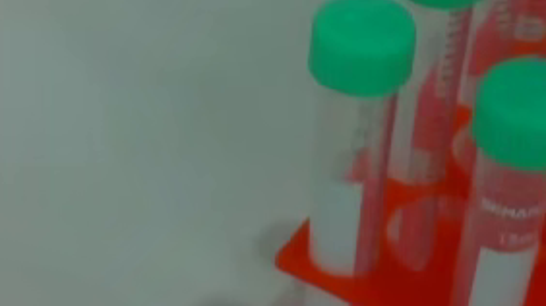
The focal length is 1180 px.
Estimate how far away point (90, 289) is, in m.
0.322
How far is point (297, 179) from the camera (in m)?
0.360
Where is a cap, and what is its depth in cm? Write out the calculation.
Location: (531, 115)
Endpoints: (517, 166), (543, 61)
Apparent size = sqrt((543 - 517)^2 + (166 - 61)^2) = 108 px
Real size ≈ 2.0 cm
Distance = focal length * real size / apparent size = 1180 * 2.0 / 108 = 21.9 cm
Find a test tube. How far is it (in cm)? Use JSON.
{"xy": [363, 41], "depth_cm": 22.3}
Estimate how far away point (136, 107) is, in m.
0.379
